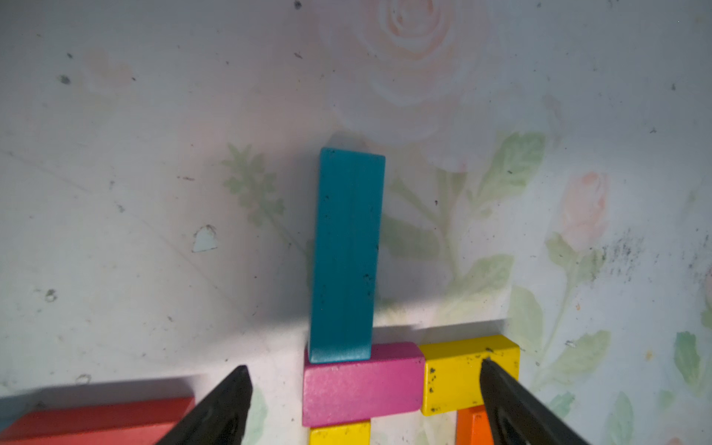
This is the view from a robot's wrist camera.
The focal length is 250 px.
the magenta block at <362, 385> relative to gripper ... Right 0.1 in, down 1.1 in and forward 0.5 in.
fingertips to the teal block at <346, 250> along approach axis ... 1.3 in.
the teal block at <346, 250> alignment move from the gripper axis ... Left 0.2 in and up 1.2 in.
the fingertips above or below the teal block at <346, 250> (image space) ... Below.
